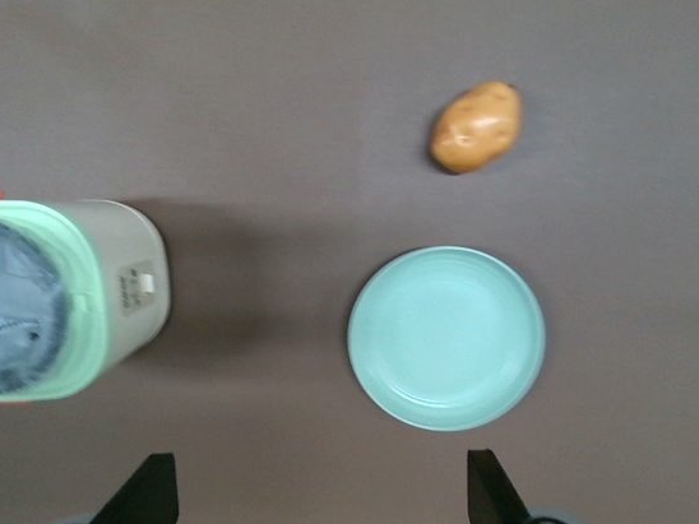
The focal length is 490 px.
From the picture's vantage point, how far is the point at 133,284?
1.436 feet

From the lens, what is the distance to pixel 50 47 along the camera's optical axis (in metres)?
0.517

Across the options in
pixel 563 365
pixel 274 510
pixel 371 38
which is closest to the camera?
pixel 371 38

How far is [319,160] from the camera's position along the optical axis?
1.681ft

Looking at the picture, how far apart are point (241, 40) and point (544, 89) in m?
0.306

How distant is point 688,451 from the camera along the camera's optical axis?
0.527 meters

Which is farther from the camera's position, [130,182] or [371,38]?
[130,182]

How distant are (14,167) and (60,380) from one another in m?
0.278

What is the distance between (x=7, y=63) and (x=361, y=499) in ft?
2.013

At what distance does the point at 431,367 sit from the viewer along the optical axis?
20.70 inches

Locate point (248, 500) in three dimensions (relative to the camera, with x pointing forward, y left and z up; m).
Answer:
(0.574, 0.120, -0.284)

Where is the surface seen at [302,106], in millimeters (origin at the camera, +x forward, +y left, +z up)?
(506, 47, 158)

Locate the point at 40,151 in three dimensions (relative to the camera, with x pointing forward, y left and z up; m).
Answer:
(0.533, 0.332, 0.119)

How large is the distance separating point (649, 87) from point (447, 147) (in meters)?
0.216

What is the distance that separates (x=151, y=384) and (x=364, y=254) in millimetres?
288

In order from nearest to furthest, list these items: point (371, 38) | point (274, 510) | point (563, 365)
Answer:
1. point (371, 38)
2. point (563, 365)
3. point (274, 510)

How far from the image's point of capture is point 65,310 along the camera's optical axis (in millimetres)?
372

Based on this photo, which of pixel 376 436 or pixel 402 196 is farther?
pixel 376 436

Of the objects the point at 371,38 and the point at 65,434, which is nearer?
the point at 371,38

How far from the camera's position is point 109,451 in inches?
22.77

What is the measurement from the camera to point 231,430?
563mm

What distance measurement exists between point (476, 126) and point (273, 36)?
8.81 inches

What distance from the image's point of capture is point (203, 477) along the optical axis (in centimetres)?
57.4
